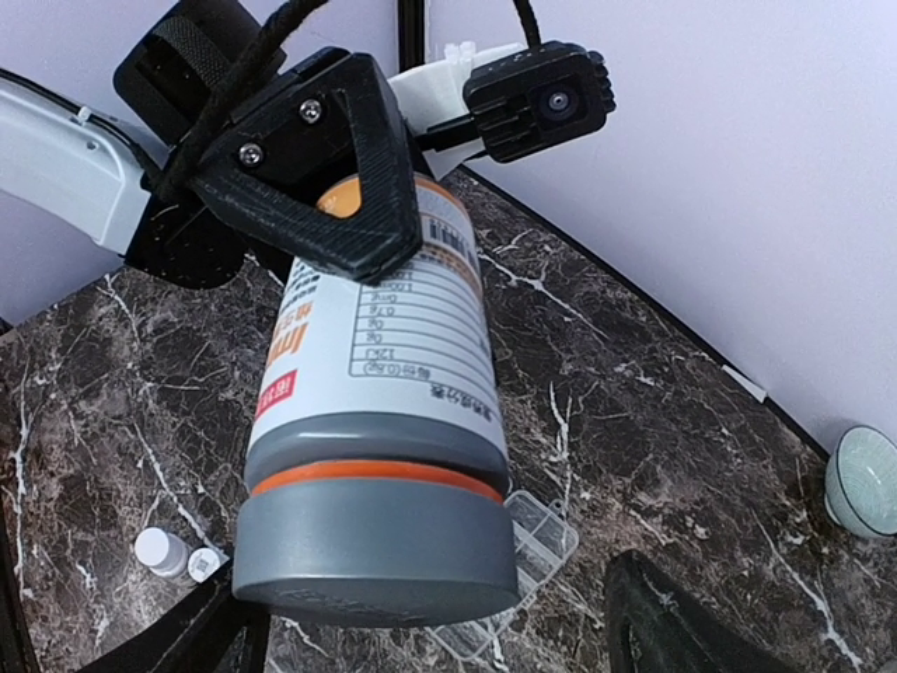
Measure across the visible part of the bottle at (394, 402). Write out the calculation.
Real span ≈ 4.6 cm
Edge pixels: (256, 414), (497, 394)
Span in pixels = √((497 − 256)² + (414 − 394)²) = 242 px
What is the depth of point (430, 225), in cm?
11.1
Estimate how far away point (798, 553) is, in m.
0.315
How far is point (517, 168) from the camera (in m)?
0.630
